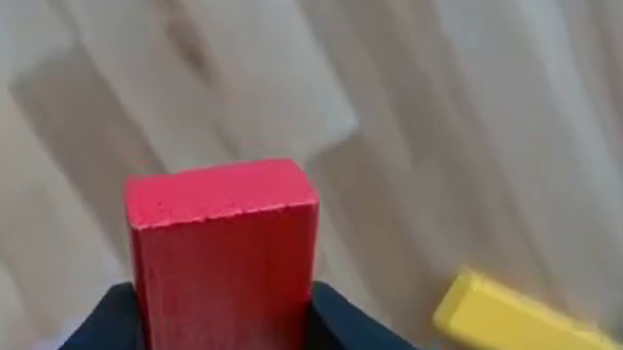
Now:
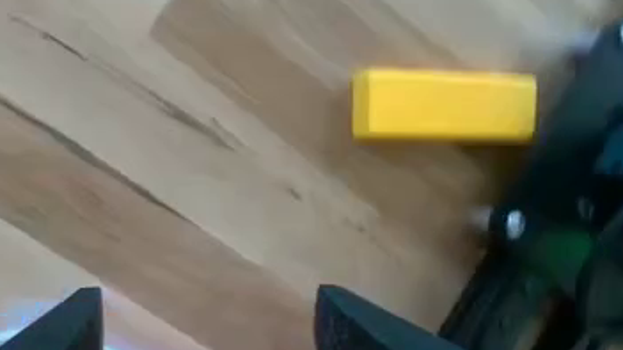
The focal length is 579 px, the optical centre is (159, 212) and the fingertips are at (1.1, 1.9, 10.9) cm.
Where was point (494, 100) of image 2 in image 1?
out of view
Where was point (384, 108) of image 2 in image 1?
[471, 314]
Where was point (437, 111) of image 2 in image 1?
[518, 338]
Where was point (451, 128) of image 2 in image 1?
out of view
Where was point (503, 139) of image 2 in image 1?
out of view
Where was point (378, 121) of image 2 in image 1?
[460, 321]
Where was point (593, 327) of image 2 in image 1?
out of view
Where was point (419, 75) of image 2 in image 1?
[517, 302]
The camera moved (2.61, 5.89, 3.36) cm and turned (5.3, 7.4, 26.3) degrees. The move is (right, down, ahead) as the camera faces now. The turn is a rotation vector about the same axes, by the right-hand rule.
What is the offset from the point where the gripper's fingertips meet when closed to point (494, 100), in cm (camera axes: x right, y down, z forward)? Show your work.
Match in image 1: out of view, so can't triangulate
Estimated depth ≈ 27.5 cm
Right of the camera ≈ 16.1 cm
Down from the camera ≈ -5.4 cm
Offset = (right, down, depth) − fingertips = (16.1, -5.4, 27.5) − (1.1, 1.9, 10.9) = (15.0, -7.3, 16.6) cm
Between the fingers? no
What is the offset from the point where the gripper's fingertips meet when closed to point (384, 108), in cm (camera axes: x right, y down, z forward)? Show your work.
Match in image 1: (471, 314)
Lens distortion: small
With the camera's turn undone = (471, 314) rotated by (-5.3, -7.4, -26.3) degrees = (408, 234)
Shift in y = 234 − 108 = 126 px
Pixels from centre = 234 − 212 = 22 px
Depth = (focal length × move down − pixels from centre × move ahead) ÷ shift = (579 × 5.89 − 22 × 3.36) ÷ 126 = (3410.31 − 73.92) ÷ 126 = 3336.39 ÷ 126 = 26.5 cm
Right of the camera = (x − centre x) × depth ÷ focal length = (384 − 159) × 26.5 ÷ 579 = 10.3 cm
Down from the camera = (y − centre y) × depth ÷ focal length = (108 − 212) × 26.5 ÷ 579 = -4.8 cm
Offset = (right, down, depth) − fingertips = (10.3, -4.8, 26.5) − (1.1, 1.9, 10.9) = (9.2, -6.7, 15.6) cm
Between the fingers? no
